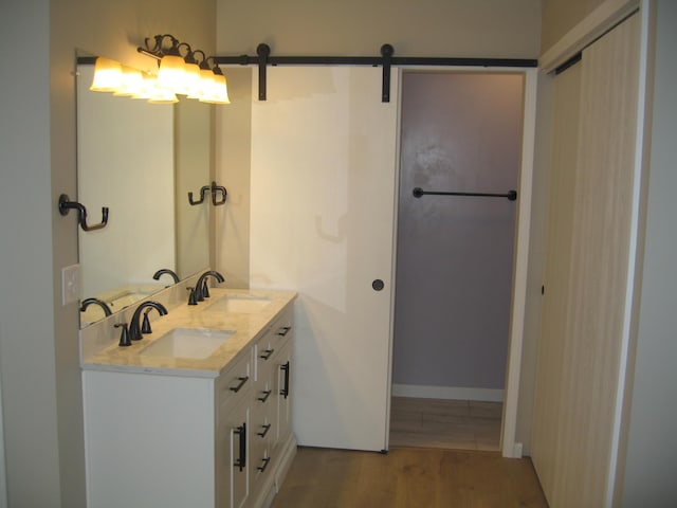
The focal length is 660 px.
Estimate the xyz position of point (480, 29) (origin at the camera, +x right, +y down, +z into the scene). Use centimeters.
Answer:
(73, -115, 341)

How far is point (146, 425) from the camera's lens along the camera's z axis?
226 centimetres

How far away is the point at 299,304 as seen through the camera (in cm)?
360

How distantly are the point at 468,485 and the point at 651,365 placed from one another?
1.64 meters

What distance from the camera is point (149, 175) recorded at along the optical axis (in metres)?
2.83

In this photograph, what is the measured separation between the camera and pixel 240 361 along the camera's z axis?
252 cm

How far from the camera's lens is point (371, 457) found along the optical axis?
361 cm

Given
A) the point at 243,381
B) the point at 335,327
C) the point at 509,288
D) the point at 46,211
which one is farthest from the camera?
the point at 509,288

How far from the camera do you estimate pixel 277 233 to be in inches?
141

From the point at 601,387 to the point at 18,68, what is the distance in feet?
7.17

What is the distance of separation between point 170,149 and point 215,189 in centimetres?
54

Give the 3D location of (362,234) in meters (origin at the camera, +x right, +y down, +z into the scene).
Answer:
(0.13, -0.10, 3.52)

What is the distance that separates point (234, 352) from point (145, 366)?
1.05 ft

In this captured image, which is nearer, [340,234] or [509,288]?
[340,234]

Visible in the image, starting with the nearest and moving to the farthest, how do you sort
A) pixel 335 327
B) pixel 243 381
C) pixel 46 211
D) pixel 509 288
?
pixel 46 211 → pixel 243 381 → pixel 335 327 → pixel 509 288

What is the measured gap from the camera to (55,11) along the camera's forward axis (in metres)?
2.02

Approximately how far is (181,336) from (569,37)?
204 cm

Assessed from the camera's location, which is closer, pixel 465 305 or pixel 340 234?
pixel 340 234

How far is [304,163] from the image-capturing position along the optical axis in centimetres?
352

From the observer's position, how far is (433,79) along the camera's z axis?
437 cm

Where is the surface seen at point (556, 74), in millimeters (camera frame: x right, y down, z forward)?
(1090, -895, 3314)

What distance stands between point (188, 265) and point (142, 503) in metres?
1.28
